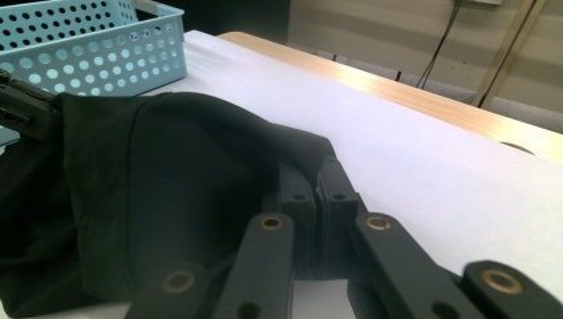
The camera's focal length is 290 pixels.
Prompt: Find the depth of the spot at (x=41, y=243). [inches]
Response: around 6.7 in

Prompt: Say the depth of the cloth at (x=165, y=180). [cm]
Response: around 11.7 cm

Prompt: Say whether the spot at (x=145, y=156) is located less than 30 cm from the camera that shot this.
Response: yes

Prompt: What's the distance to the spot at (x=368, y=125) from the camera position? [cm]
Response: around 31.4 cm

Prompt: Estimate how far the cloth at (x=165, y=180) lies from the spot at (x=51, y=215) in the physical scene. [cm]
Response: around 12.3 cm

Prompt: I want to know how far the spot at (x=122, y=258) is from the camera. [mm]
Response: around 125 mm

